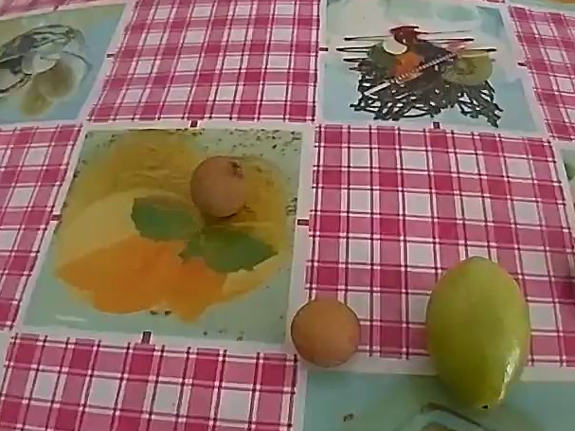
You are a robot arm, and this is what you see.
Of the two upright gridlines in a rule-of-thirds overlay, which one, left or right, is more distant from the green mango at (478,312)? left
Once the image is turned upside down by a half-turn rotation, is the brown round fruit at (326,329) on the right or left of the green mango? right
